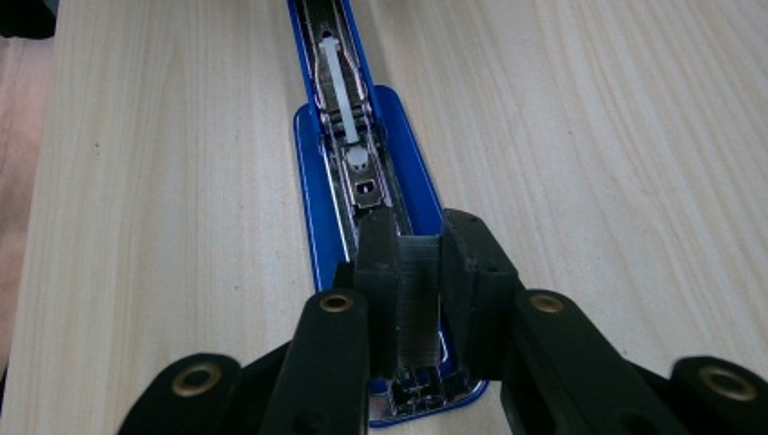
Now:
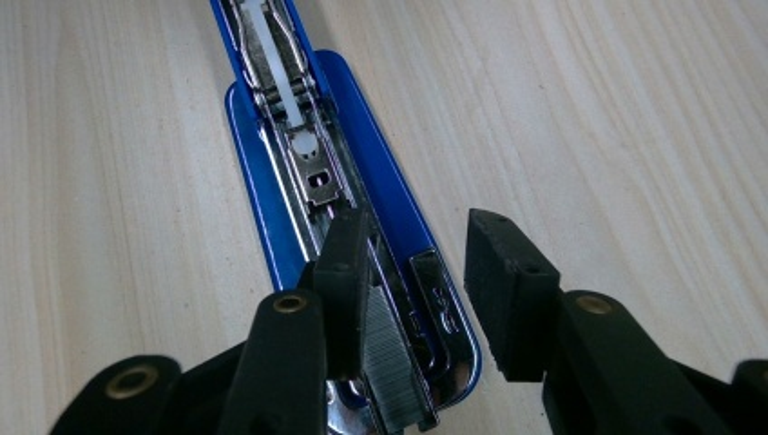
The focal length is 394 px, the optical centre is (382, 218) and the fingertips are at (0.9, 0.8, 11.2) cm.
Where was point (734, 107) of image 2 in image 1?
[757, 167]
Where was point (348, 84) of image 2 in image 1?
[398, 115]
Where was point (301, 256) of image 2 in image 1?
[343, 255]
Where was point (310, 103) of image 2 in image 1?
[365, 125]
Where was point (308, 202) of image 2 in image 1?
[354, 205]
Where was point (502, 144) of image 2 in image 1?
[530, 179]
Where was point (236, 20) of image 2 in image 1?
[314, 55]
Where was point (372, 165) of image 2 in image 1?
[411, 184]
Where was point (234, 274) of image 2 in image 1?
[280, 266]
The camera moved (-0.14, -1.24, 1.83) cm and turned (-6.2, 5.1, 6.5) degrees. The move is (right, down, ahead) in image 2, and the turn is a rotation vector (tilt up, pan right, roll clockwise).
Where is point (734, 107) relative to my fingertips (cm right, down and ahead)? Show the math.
Same point in image 1: (757, 167)
Lens distortion: small
With the camera's turn undone = (757, 167) rotated by (6.2, -5.1, -6.5) degrees = (693, 90)
Disparity in x = 693 − 734 = -41 px
Pixels from centre = 693 − 382 = 311 px
Depth = (focal length × move right − pixels from centre × move ahead) ÷ disparity = (394 × (-0.14) − 311 × 1.83) ÷ (-41) = (-55.16 − 569.13) ÷ (-41) = -624.29 ÷ (-41) = 15.2 cm
Right of the camera = (x − centre x) × depth ÷ focal length = (734 − 382) × 15.2 ÷ 394 = 13.6 cm
Down from the camera = (y − centre y) × depth ÷ focal length = (107 − 218) × 15.2 ÷ 394 = -4.3 cm
From the fingertips = (right, down, depth) − fingertips = (13.6, -4.3, 15.2) − (0.9, 0.8, 11.2) = (12.7, -5.1, 4.0) cm
Between the fingers? no
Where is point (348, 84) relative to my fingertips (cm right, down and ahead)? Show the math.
Same point in image 1: (398, 115)
Lens distortion: small
With the camera's turn undone = (398, 115) rotated by (6.2, -5.1, -6.5) degrees = (348, 69)
Disparity in y = 69 − 84 = -15 px
Pixels from centre = 69 − 218 = -149 px
Depth = (focal length × move down − pixels from centre × move ahead) ÷ disparity = (394 × (-1.24) − (-149) × 1.83) ÷ (-15) = (-488.56 − (-272.67)) ÷ (-15) = -215.89 ÷ (-15) = 14.4 cm
Right of the camera = (x − centre x) × depth ÷ focal length = (348 − 382) × 14.4 ÷ 394 = -1.2 cm
Down from the camera = (y − centre y) × depth ÷ focal length = (84 − 218) × 14.4 ÷ 394 = -4.9 cm
From the fingertips = (right, down, depth) − fingertips = (-1.2, -4.9, 14.4) − (0.9, 0.8, 11.2) = (-2.1, -5.7, 3.2) cm
Between the fingers? no
